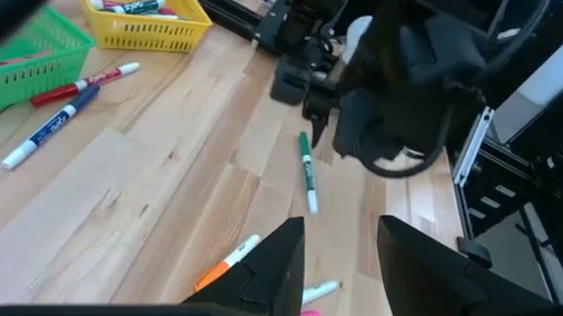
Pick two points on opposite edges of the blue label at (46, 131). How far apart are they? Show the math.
True size ≈ 4.2 cm
Edges: (34, 142), (67, 113)
Size in the image = √((67 - 34)² + (142 - 113)²) = 44 px
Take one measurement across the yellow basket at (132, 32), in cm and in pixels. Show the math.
True size ≈ 15.1 cm
Edges: (83, 6), (205, 13)
Size in the image = √((205 - 83)² + (13 - 6)²) = 122 px
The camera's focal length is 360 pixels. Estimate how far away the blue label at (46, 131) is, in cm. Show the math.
Depth = focal length × true size / size in the image = 360 × 4.2 / 44 = 34.4 cm
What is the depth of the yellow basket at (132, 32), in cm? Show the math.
Depth = focal length × true size / size in the image = 360 × 15.1 / 122 = 44.6 cm
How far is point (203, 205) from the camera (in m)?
0.375
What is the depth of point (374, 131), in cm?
30.9
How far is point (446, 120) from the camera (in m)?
0.250
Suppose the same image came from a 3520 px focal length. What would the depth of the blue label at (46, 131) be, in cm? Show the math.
Depth = focal length × true size / size in the image = 3520 × 4.2 / 44 = 336.0 cm
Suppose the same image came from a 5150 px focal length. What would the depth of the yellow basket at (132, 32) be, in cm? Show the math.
Depth = focal length × true size / size in the image = 5150 × 15.1 / 122 = 637.4 cm
